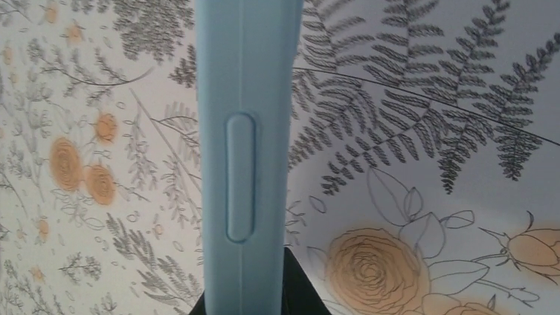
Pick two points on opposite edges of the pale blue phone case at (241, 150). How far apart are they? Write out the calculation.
Real size ≈ 1.2 cm
Endpoints: (201, 150), (287, 150)
Size in the image = 287 - 201 = 86 px
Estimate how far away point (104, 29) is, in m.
0.19
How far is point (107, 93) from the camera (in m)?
0.20
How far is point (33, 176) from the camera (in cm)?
25.5
